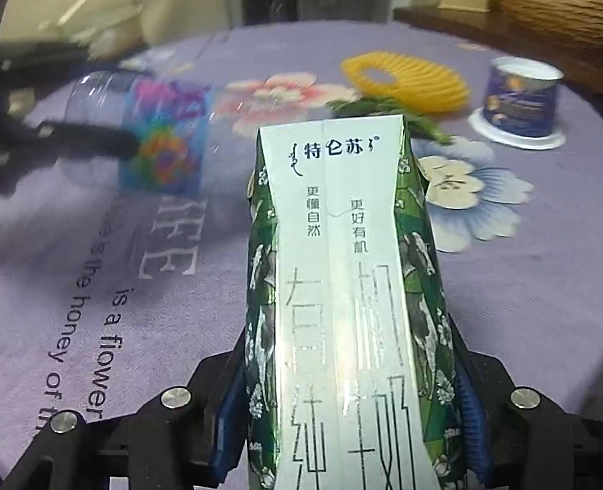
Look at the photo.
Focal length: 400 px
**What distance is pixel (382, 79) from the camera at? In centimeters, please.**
33.9 cm.

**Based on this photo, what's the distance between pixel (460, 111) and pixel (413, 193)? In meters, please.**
I get 0.295 m.

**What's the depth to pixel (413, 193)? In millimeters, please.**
Roughly 101 mm.

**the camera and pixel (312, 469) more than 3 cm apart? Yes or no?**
Yes.

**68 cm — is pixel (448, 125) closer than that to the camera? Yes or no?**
Yes.

